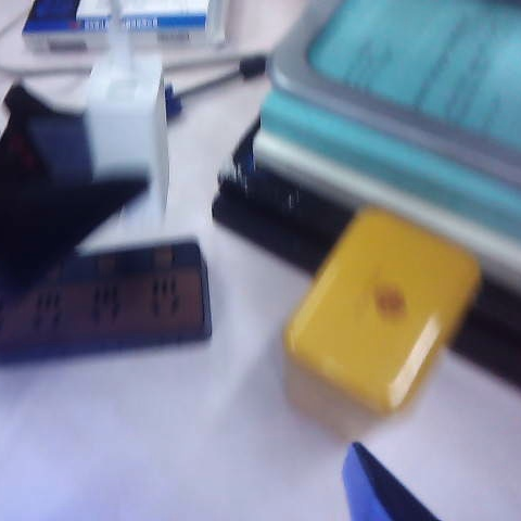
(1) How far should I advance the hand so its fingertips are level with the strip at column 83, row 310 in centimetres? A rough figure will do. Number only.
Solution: 21
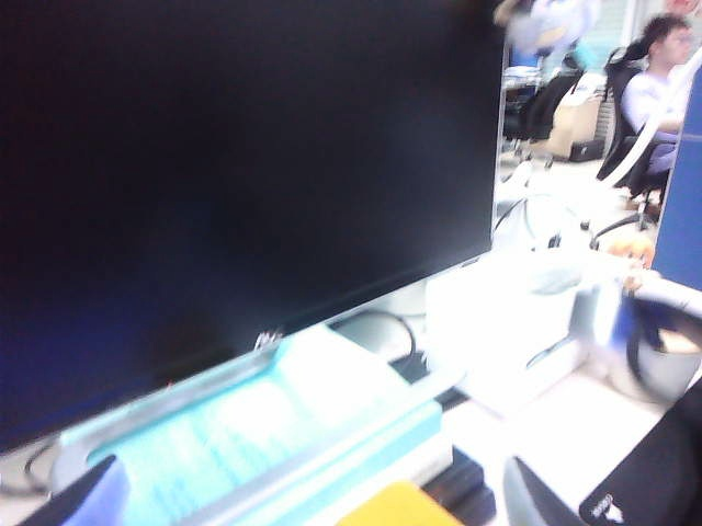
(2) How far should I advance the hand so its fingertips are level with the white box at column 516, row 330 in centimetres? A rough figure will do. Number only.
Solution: 33
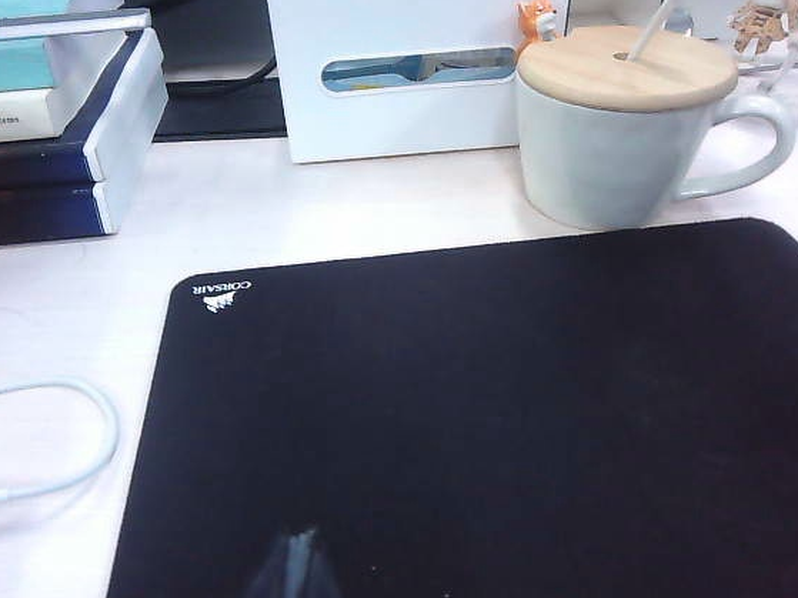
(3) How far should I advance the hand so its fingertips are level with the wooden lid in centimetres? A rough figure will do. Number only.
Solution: 26
